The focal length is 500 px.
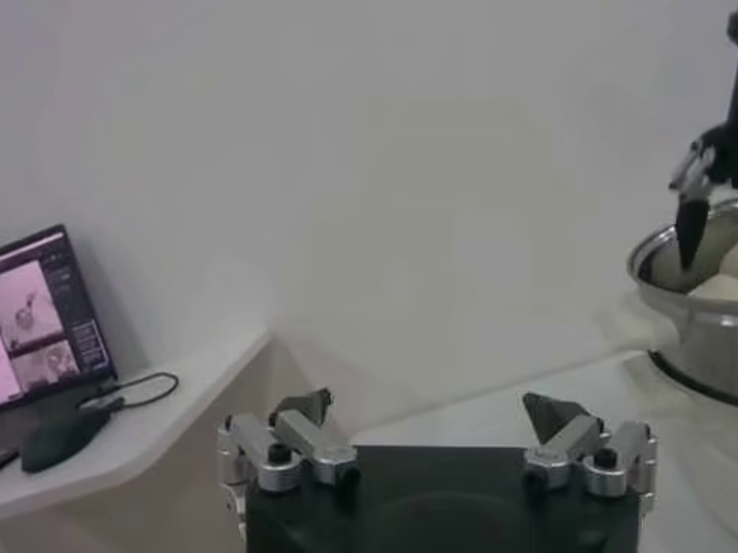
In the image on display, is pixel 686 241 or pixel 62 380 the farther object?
pixel 62 380

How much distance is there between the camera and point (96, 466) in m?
0.481

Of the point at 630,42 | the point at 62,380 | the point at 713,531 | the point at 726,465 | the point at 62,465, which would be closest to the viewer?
the point at 726,465

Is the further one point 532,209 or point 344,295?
point 344,295

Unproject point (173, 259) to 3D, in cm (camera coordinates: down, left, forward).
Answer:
(-2.7, 30.2, 79.8)

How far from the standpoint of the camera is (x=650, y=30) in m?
0.598

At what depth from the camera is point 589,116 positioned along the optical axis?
64.0cm

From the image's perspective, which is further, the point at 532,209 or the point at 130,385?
the point at 130,385

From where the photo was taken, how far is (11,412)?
83.0cm

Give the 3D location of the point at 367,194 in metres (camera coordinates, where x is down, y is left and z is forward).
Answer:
(-0.118, 0.000, 0.721)

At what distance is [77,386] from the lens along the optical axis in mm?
811

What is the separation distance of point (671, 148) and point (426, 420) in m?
0.513

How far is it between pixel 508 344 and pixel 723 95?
43.9cm

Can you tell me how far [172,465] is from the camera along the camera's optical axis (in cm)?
86.5

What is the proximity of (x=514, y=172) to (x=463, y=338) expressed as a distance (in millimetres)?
254

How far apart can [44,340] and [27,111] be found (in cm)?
35.2

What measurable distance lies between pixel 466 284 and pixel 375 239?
0.150 meters

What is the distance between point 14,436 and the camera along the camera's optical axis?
669mm

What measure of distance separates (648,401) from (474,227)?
380 millimetres

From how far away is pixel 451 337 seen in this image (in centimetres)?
73.9

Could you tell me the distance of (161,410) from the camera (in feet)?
1.891

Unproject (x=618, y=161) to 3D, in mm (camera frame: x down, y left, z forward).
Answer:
(-156, -340, 645)

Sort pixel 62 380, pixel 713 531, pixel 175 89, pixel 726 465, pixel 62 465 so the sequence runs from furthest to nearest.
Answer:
1. pixel 62 380
2. pixel 175 89
3. pixel 62 465
4. pixel 713 531
5. pixel 726 465
